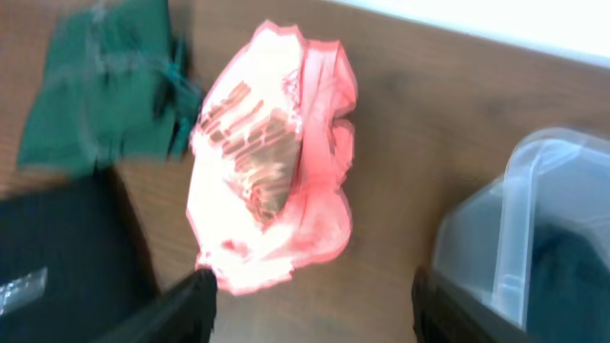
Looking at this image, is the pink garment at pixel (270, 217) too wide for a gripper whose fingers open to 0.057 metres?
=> yes
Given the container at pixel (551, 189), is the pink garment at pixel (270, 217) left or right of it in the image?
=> left
